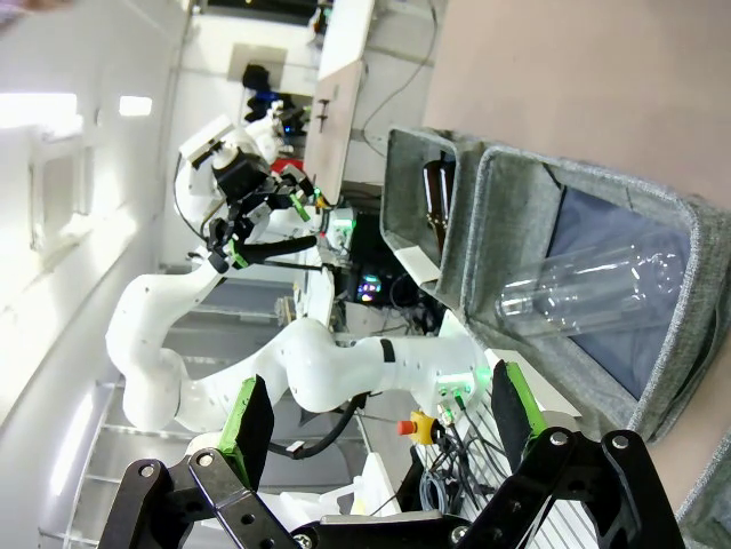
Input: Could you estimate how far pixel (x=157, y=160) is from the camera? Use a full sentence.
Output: Pixel (x=157, y=160) appears at a camera distance of 183.0 in.
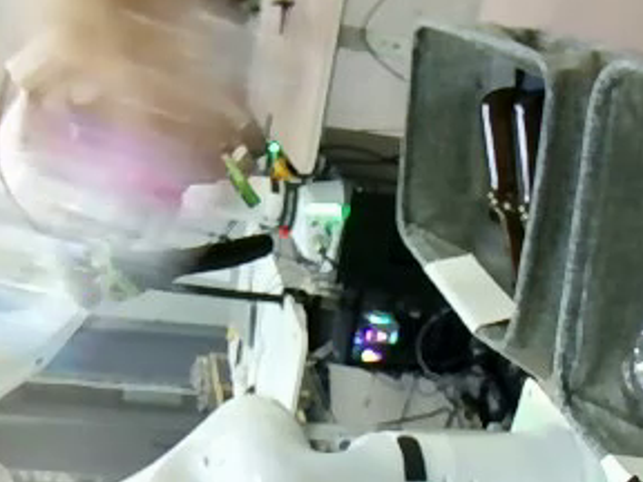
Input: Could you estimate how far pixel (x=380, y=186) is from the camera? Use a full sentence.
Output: Pixel (x=380, y=186) appears at a camera distance of 82.4 in.
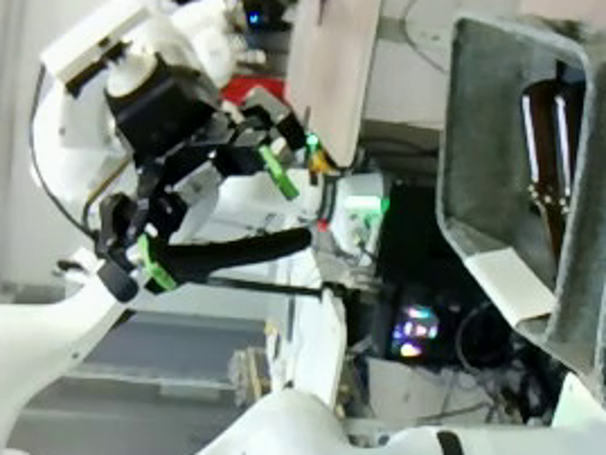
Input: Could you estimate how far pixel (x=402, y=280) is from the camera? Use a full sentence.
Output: Pixel (x=402, y=280) appears at a camera distance of 89.5 in.
